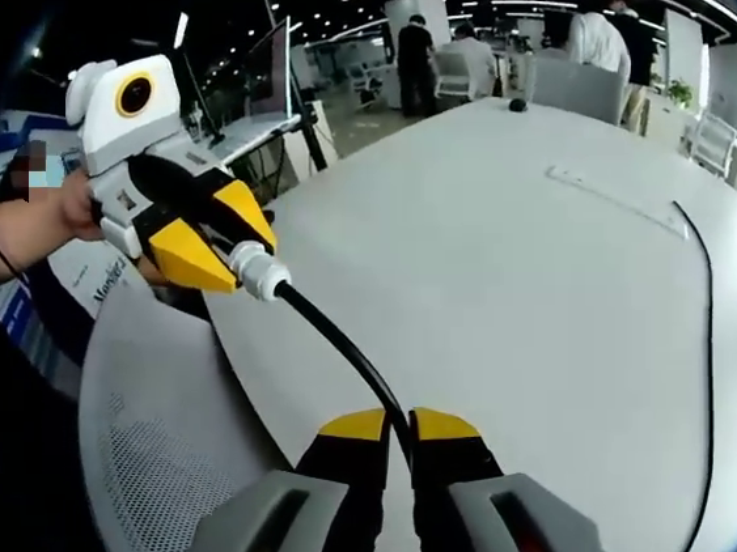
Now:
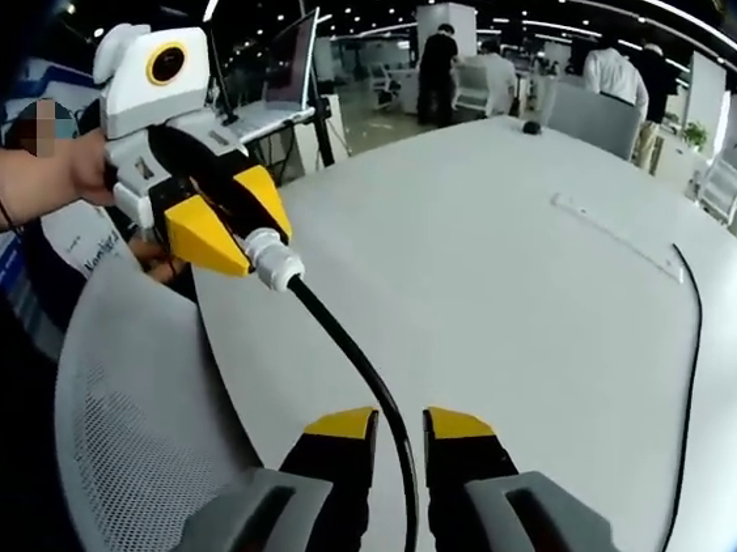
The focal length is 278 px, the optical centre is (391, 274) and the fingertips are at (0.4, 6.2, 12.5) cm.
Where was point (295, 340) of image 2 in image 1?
[308, 344]
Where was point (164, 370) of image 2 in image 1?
[185, 390]
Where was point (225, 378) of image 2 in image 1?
[247, 390]
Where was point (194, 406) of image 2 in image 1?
[218, 418]
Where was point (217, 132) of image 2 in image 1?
[194, 153]
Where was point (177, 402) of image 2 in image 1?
[202, 418]
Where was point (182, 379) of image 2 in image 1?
[204, 396]
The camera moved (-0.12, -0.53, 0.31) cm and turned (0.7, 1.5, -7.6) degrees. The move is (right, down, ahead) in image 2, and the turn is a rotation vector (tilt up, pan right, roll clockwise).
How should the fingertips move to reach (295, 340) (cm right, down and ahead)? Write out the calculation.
Same point in image 1: (308, 344)
Lens distortion: small
Without the rotation = (308, 344) rotated by (-0.7, -1.5, 7.6) degrees = (291, 336)
Disparity in x = 291 − 295 = -4 px, too small to triangulate
Estimated depth ≈ 27.6 cm
Right of the camera ≈ -10.1 cm
Down from the camera ≈ 7.0 cm
From the fingertips = (right, down, depth) − fingertips = (-10.1, 7.0, 27.6) − (0.4, 6.2, 12.5) = (-10.5, 0.8, 15.1) cm
If I closed now, would that point be between the fingertips? no
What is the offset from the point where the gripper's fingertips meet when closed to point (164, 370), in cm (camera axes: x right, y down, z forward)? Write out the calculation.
Same point in image 1: (185, 390)
Lens distortion: too large to triangulate
Estimated depth ≈ 20.6 cm
Right of the camera ≈ -23.9 cm
Down from the camera ≈ 10.2 cm
From the fingertips = (right, down, depth) − fingertips = (-23.9, 10.2, 20.6) − (0.4, 6.2, 12.5) = (-24.3, 4.0, 8.1) cm
If I closed now, would that point be between the fingertips? no
